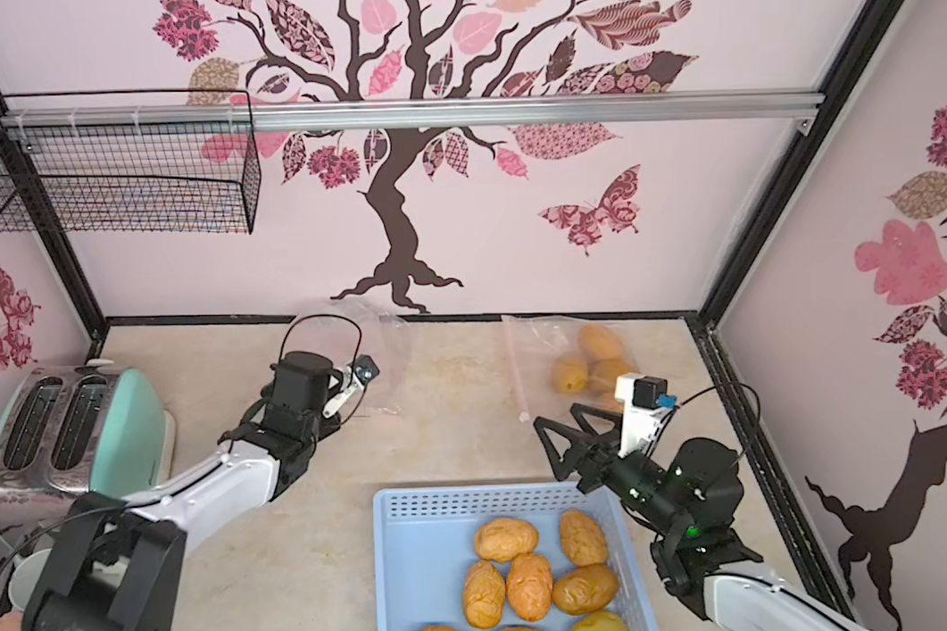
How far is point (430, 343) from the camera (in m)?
1.201
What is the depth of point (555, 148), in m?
1.025
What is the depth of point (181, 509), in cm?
52.6
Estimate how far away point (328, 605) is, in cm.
89.3
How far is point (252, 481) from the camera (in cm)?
62.8
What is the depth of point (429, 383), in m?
1.142
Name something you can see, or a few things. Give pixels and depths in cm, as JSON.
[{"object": "black wire basket", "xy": [186, 178], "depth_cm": 80.3}]
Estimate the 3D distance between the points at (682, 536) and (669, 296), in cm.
72.4
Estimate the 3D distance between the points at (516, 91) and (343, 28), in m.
0.266
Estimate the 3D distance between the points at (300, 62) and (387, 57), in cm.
12.3
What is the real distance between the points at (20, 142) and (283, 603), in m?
0.763
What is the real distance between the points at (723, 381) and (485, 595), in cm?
66.1
